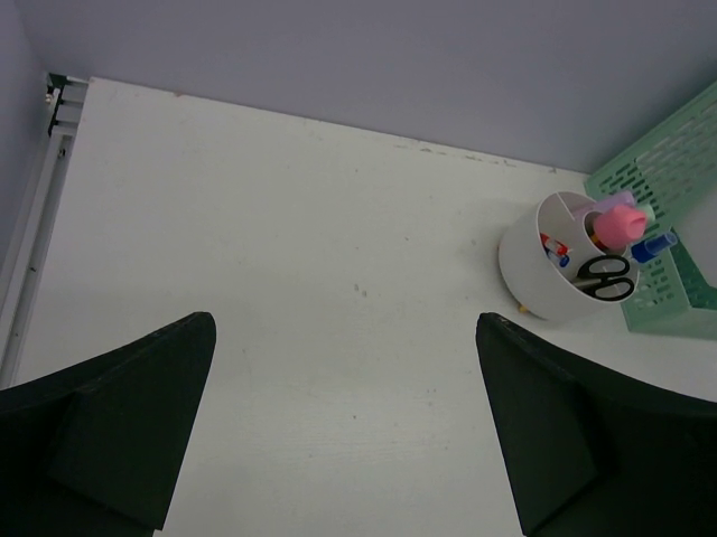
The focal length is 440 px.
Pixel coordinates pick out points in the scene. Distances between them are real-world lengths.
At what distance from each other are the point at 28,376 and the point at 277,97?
38.5cm

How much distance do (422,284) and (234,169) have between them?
0.251 m

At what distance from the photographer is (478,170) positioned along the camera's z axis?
0.632m

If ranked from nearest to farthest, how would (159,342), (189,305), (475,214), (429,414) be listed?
(159,342) → (189,305) → (429,414) → (475,214)

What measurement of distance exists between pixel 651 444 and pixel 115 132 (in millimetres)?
531

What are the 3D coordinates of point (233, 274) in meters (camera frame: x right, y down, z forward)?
(-0.128, 0.001, 0.439)

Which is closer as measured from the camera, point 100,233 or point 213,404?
point 213,404

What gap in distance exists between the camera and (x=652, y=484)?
0.062 meters

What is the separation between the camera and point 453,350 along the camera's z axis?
1.606ft

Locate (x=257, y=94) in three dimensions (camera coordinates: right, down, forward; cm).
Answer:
(-12.5, -21.5, 52.2)

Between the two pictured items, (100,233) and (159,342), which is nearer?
(159,342)

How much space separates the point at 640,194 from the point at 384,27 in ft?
1.404

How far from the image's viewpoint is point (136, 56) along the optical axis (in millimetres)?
464

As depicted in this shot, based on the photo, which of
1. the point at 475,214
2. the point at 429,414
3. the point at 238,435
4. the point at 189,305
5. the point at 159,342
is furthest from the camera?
the point at 475,214

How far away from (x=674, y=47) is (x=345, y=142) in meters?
0.408

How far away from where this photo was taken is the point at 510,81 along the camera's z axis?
1.758 feet

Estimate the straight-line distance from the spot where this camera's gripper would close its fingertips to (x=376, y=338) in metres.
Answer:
0.319

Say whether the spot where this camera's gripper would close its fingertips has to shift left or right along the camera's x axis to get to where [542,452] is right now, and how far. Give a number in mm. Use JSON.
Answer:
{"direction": "right", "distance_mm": 46}

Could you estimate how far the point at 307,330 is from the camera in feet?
1.445

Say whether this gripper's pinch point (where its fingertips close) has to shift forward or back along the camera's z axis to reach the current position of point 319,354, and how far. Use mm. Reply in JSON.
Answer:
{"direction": "forward", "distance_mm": 286}

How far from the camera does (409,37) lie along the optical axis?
0.472 m

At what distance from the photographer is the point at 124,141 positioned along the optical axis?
460mm

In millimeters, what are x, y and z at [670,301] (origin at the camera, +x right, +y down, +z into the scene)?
(397, 35, 557)

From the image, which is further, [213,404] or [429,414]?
[429,414]

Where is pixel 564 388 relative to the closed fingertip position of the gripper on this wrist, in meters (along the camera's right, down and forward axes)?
(0.046, 0.006, -0.064)

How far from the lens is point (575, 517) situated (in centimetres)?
8.4

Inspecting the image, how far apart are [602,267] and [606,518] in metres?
0.456
